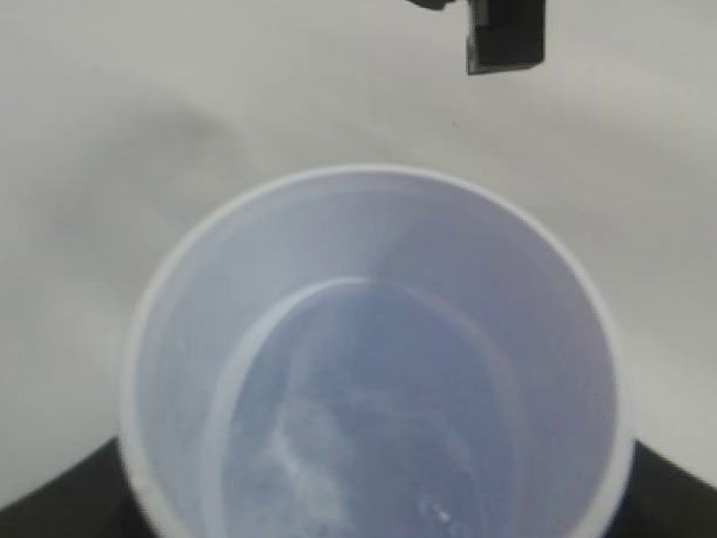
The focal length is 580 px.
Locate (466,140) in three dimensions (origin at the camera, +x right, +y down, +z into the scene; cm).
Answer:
(6.4, -7.6, 34.3)

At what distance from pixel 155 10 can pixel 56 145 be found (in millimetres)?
155

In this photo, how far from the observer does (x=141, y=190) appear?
299 mm

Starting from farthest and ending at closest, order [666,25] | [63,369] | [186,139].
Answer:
[666,25] > [186,139] > [63,369]

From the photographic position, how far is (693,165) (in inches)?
13.45

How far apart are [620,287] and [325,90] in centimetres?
20.9

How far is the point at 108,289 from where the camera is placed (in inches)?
10.17

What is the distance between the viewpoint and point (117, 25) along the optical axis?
39.8 centimetres

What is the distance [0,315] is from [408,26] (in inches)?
12.75

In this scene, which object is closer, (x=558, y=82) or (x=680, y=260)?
(x=680, y=260)

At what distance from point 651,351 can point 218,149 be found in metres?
0.24

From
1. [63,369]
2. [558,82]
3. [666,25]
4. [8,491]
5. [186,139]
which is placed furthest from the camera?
[666,25]

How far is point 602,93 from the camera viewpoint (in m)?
0.38

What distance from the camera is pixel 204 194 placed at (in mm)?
300

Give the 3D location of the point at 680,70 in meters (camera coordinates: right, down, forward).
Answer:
(0.226, -0.139, 0.409)

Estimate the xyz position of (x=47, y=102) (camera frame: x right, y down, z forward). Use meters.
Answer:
(-0.181, -0.097, 0.339)

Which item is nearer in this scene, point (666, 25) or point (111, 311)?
point (111, 311)

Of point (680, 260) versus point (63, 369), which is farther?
point (680, 260)

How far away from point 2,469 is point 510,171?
27.2cm

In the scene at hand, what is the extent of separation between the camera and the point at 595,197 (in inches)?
12.52

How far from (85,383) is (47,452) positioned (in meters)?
0.03

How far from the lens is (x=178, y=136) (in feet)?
1.08

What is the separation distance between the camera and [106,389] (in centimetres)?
22.8
